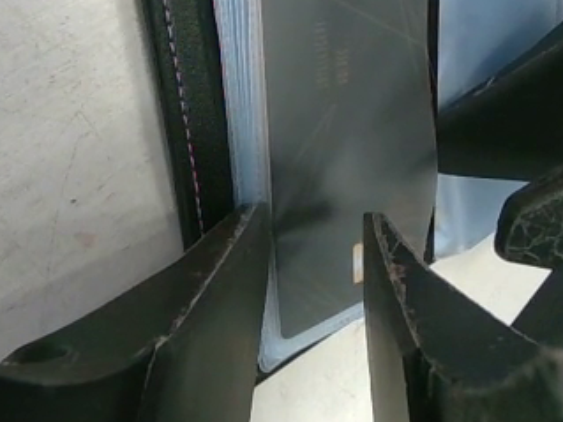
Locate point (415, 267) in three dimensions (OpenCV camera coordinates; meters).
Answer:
(0.021, 0.008, 0.106)

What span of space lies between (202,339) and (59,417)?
39mm

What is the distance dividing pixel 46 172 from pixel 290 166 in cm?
5.1

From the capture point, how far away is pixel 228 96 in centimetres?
14.2

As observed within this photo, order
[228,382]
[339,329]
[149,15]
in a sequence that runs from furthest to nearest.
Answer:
[339,329]
[149,15]
[228,382]

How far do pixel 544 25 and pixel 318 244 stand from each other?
11.0 cm

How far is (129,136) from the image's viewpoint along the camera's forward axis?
0.446 feet

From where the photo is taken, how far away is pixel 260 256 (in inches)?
5.49

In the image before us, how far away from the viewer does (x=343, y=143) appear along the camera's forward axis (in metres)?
0.161

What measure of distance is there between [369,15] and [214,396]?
0.095 m

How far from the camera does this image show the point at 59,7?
0.397 feet

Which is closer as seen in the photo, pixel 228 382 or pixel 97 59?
pixel 228 382

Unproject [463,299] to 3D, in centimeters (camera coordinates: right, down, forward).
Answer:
(2.5, 1.2, 9.5)

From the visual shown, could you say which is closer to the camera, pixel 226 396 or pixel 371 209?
pixel 226 396

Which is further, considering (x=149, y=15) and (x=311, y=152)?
(x=311, y=152)

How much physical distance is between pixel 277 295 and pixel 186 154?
42mm

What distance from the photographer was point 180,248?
0.150 metres

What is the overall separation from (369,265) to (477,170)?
0.079 meters

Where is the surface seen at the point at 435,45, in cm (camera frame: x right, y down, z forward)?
(4.0, -4.3, 17.6)

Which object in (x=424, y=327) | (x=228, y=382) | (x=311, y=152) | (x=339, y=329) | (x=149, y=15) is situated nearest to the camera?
(x=424, y=327)

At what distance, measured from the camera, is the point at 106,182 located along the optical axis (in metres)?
0.135

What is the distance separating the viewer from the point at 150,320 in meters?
0.088

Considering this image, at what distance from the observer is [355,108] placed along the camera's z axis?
160 mm
